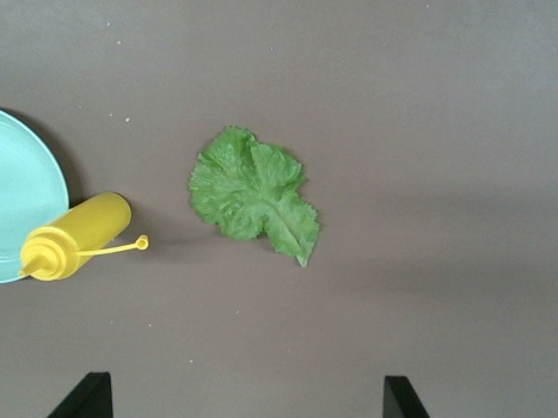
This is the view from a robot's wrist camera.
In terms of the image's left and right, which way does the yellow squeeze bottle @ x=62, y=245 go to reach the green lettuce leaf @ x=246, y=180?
right
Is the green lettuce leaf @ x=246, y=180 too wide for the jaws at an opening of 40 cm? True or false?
False
